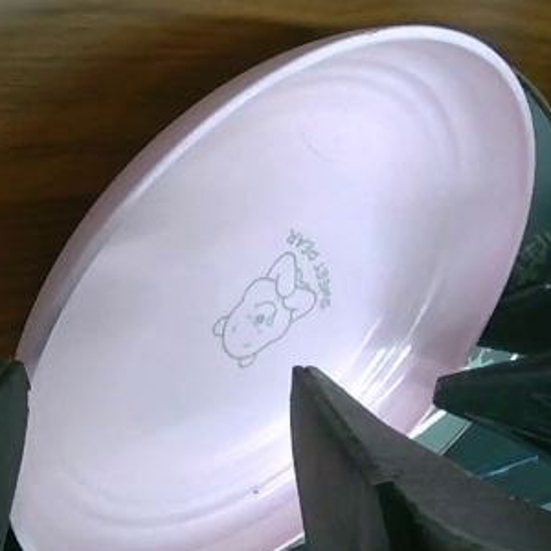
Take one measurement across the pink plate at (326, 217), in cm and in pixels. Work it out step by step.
Actual span: about 18.3 cm
Edge pixels: (22, 546), (504, 64)
Span in pixels = sqrt((504 - 22)^2 + (546 - 64)^2) = 682 px
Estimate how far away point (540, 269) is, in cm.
29.4
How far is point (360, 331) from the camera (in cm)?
26.8
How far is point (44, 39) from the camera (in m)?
0.18
